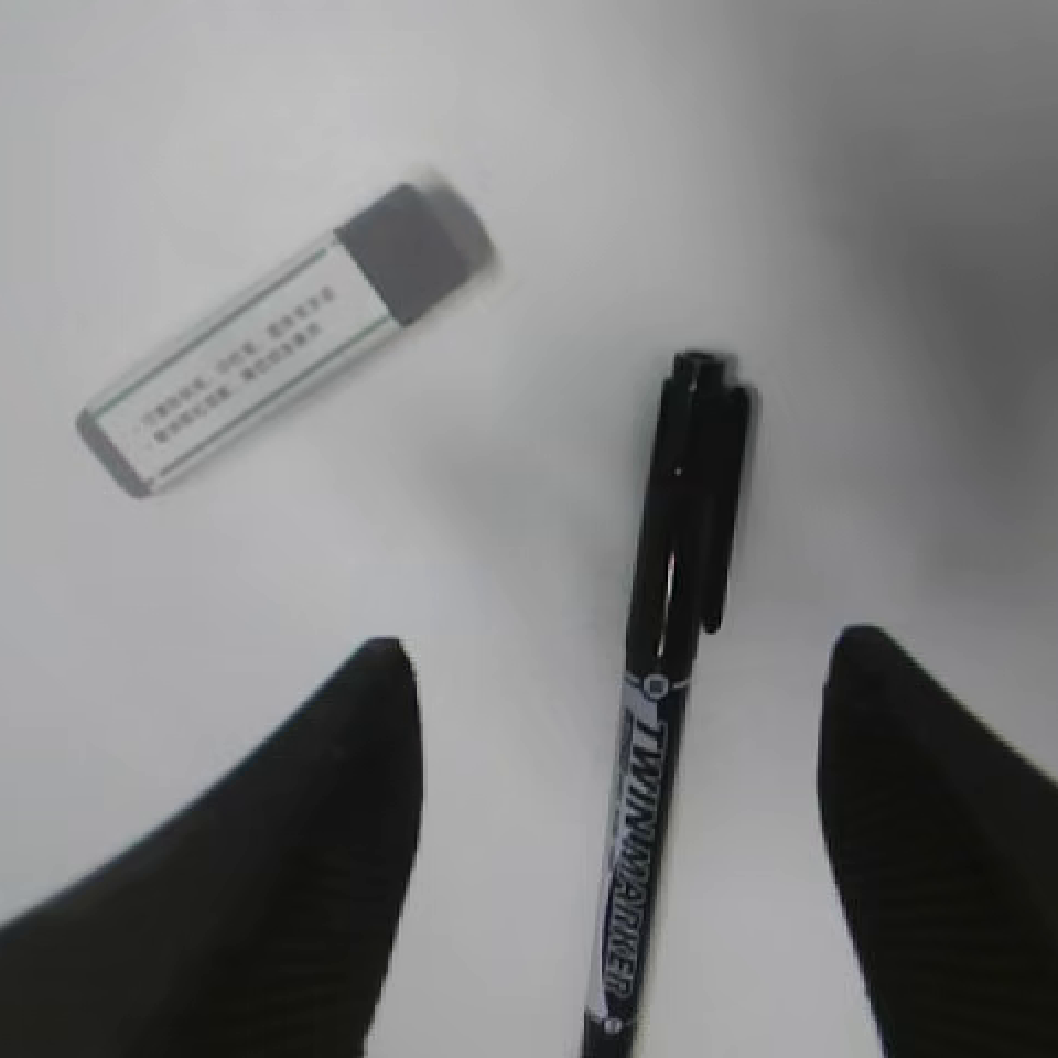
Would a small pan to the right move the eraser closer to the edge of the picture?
yes
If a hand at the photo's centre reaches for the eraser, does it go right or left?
left
